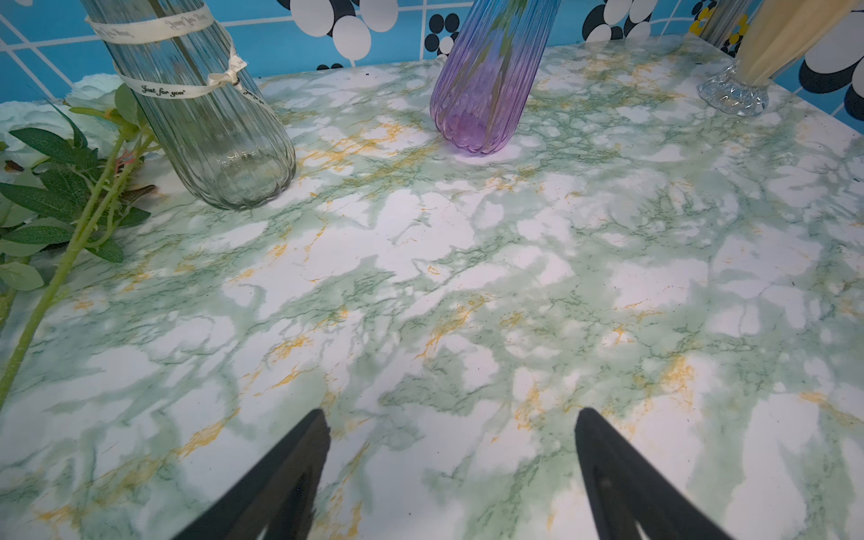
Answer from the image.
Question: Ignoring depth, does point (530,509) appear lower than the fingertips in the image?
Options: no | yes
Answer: yes

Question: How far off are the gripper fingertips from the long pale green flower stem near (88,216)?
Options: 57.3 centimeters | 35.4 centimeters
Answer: 35.4 centimeters

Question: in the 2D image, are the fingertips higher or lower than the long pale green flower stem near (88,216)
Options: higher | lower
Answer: lower

